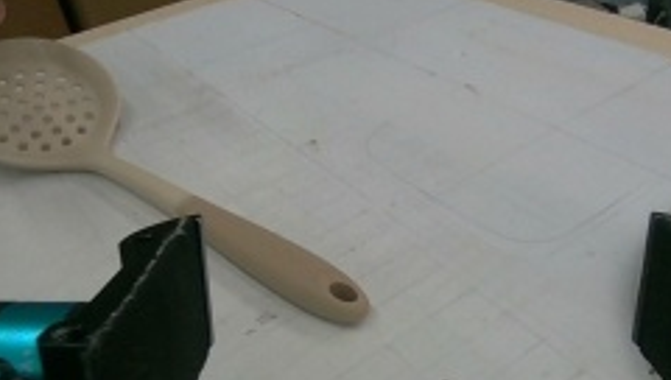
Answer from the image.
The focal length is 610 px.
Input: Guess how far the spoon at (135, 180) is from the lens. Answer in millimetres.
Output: 357
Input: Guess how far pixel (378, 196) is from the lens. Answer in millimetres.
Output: 326
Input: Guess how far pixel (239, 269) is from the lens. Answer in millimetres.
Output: 292
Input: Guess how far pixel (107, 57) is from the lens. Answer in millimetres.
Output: 544
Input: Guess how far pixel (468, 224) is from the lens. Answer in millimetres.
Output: 297
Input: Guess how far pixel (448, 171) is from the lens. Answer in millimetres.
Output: 338
